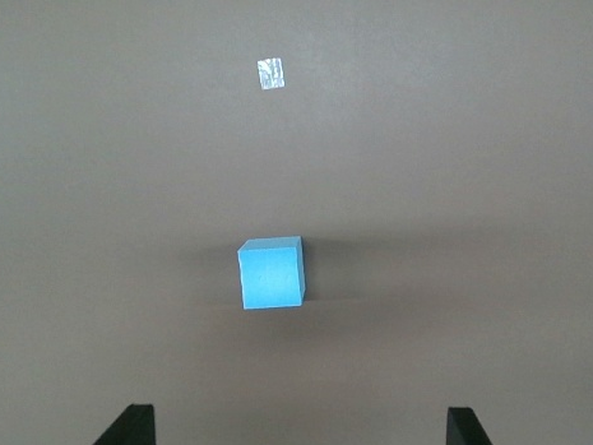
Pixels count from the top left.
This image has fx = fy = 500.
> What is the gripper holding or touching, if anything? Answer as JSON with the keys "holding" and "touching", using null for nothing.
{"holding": null, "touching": null}
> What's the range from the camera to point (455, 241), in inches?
I'd estimate 21.0 inches.
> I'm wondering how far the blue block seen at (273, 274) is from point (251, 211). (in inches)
About 3.6 inches apart.
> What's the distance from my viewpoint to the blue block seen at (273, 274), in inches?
Approximately 18.9 inches.
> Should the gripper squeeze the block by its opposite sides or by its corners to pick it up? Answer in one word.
Sides
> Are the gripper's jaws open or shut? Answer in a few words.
They are open.
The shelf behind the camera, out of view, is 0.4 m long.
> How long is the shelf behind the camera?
0.4 m
